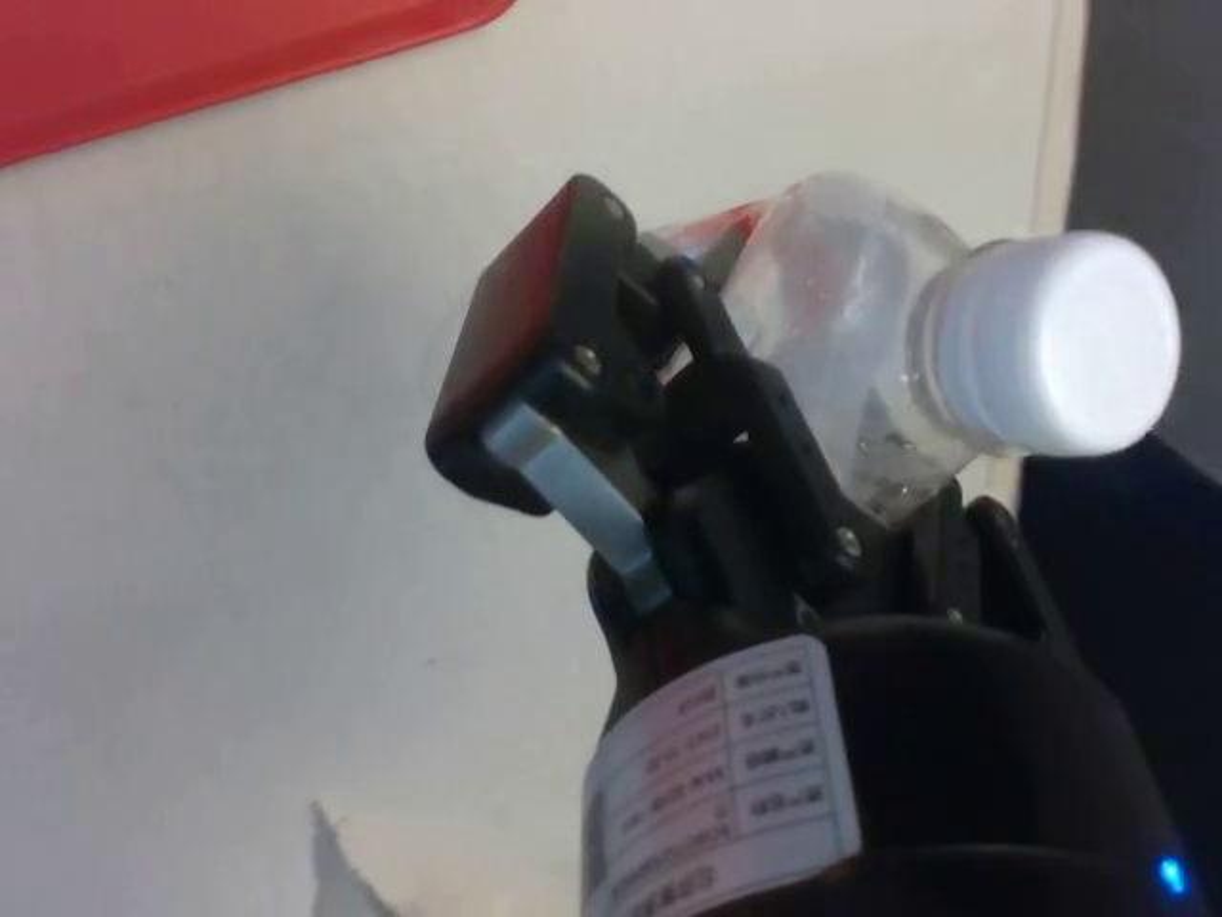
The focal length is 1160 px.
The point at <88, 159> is 0.0 inches above the table.
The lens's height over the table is 17.1 inches.
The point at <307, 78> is 0.7 inches above the table.
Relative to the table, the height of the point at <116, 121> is 0.7 inches.
